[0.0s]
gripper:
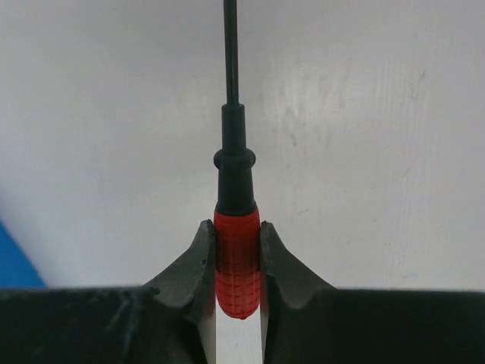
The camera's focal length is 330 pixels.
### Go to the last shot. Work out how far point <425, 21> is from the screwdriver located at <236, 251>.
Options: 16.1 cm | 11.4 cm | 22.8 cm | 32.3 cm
22.8 cm

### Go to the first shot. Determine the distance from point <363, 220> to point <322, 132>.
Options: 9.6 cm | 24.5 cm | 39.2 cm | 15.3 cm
9.6 cm

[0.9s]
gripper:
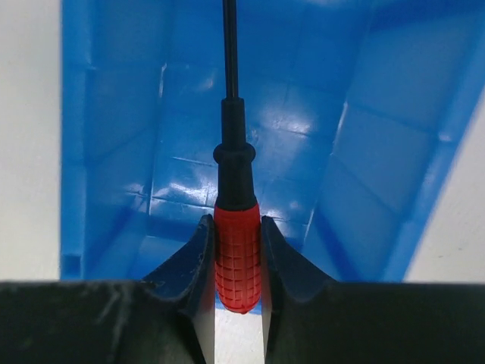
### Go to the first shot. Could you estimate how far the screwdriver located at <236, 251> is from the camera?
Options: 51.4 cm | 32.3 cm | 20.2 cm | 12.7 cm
12.7 cm

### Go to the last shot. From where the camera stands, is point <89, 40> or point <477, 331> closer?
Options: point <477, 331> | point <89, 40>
point <477, 331>

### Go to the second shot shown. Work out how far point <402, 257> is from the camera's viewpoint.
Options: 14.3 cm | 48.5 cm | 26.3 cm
14.3 cm

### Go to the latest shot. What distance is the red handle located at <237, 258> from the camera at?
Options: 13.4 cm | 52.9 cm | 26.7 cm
13.4 cm

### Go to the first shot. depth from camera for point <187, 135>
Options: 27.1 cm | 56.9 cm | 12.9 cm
27.1 cm

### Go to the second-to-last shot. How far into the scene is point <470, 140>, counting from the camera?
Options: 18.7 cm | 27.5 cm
27.5 cm

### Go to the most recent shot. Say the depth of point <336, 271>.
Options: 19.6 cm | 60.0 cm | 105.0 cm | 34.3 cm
19.6 cm

